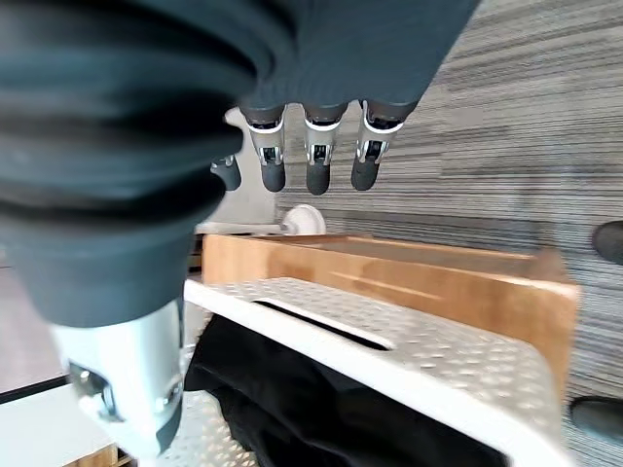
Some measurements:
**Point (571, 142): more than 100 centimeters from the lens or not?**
no

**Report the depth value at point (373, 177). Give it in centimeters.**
19.5 centimeters

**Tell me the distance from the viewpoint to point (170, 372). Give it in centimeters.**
6.1 centimeters

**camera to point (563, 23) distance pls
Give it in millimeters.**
478 millimeters

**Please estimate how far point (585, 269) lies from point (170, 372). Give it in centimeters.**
64.2 centimeters

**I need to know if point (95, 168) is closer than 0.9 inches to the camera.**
no

